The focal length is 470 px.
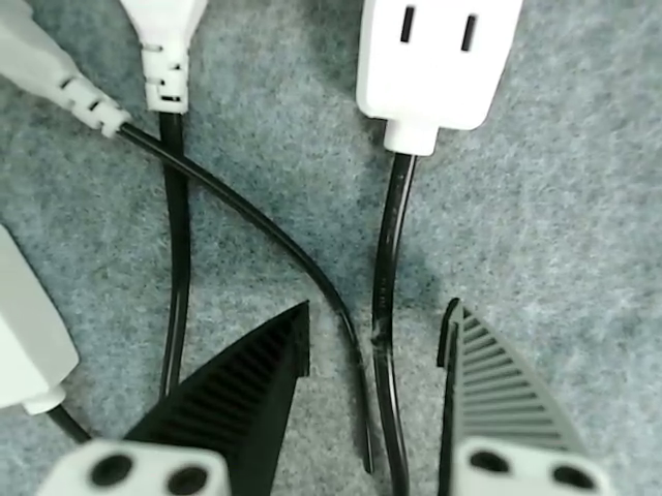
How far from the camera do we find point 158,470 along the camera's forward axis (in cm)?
7.1

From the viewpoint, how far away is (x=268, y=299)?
136 mm

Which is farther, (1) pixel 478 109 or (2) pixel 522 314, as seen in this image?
(2) pixel 522 314

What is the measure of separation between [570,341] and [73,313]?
0.470 ft

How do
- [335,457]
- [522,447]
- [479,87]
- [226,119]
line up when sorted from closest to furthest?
1. [522,447]
2. [479,87]
3. [226,119]
4. [335,457]

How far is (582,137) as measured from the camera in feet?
0.375

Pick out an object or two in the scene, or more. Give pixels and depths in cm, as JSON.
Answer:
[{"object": "white two-slot socket", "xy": [434, 57], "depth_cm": 9.5}]

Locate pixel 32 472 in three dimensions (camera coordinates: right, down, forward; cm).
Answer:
(-10.0, 8.0, 16.3)

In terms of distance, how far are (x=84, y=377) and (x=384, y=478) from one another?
0.331 feet

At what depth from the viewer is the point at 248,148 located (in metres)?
0.122

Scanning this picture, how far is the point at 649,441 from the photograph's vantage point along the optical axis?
0.136m

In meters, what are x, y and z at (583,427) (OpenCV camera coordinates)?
(0.075, 0.053, 0.136)

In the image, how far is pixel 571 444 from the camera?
0.078m

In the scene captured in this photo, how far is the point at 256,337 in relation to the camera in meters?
0.110

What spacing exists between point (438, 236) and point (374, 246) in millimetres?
17

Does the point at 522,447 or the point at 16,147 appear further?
the point at 16,147

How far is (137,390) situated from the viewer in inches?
5.90

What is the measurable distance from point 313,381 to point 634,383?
0.090 m
